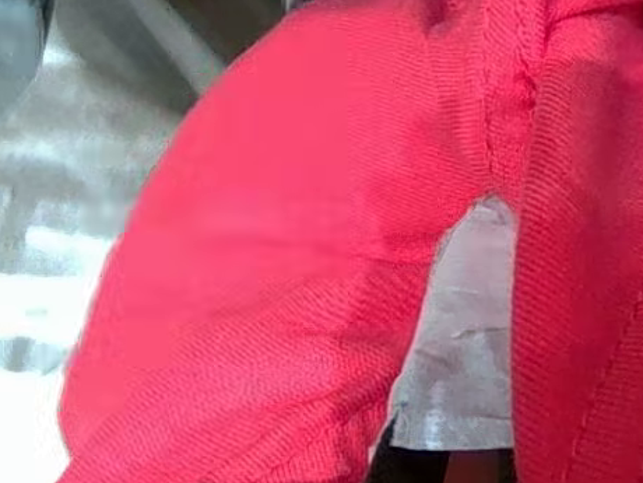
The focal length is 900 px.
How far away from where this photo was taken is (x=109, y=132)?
942mm

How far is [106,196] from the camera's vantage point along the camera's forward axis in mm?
924

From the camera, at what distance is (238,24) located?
19.04 inches

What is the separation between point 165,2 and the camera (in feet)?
1.54

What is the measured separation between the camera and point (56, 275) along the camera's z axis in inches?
35.83

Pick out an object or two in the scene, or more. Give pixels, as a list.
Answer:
- bright red cloth [612, 158]

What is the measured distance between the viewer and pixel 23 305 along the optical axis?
0.91m

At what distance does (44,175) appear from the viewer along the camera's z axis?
941 mm
